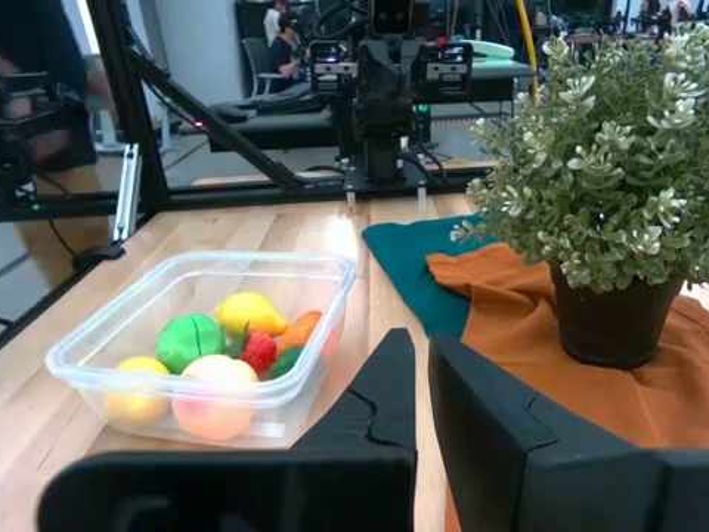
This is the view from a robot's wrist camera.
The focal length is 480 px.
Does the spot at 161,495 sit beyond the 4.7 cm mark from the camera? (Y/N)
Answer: N
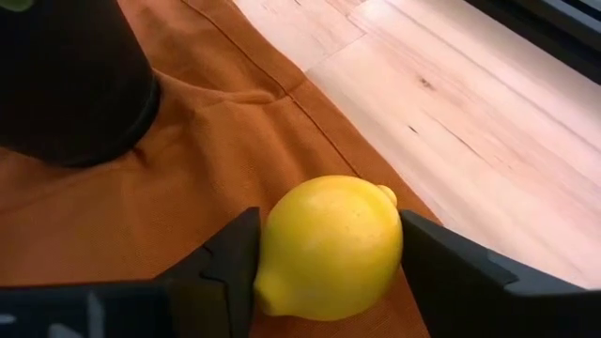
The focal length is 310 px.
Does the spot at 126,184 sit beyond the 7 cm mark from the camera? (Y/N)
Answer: Y
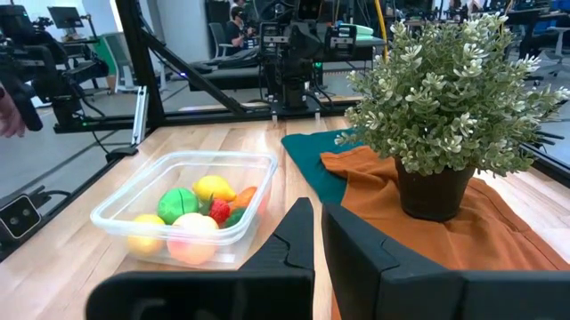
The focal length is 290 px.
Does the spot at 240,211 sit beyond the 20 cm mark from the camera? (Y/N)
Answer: Y
